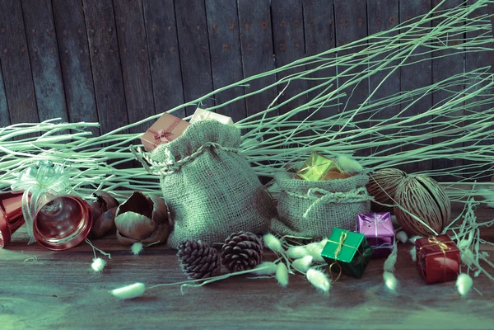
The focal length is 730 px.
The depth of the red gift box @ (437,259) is 643 millimeters.
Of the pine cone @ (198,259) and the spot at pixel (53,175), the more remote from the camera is the spot at pixel (53,175).
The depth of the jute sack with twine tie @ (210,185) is 739 millimeters.
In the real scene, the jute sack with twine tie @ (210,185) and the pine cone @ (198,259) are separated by 95 millimeters, point to point.
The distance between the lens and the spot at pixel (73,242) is 782 millimeters.
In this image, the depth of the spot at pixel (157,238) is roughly 766 millimeters.
